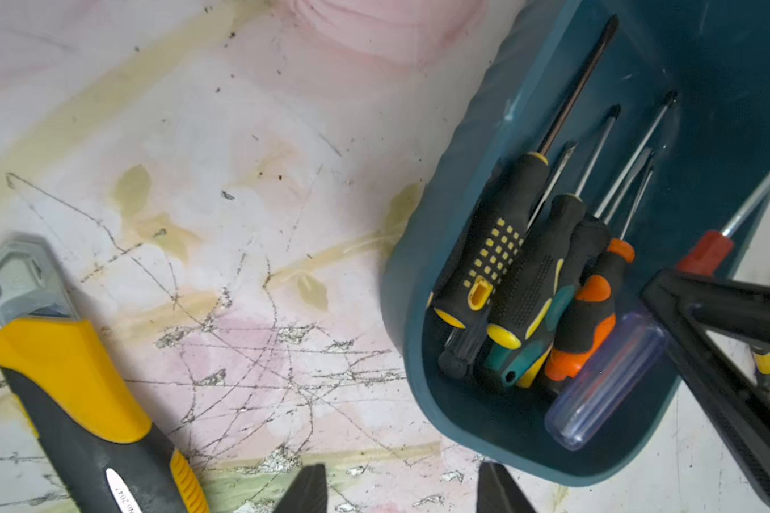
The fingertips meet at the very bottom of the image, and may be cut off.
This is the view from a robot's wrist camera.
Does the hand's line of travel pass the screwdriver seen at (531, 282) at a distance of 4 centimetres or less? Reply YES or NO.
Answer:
NO
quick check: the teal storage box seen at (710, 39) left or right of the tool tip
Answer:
right
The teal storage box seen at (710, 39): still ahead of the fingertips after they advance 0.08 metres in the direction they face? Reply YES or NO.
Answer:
YES
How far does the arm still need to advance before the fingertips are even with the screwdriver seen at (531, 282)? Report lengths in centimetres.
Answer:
approx. 9.9 centimetres
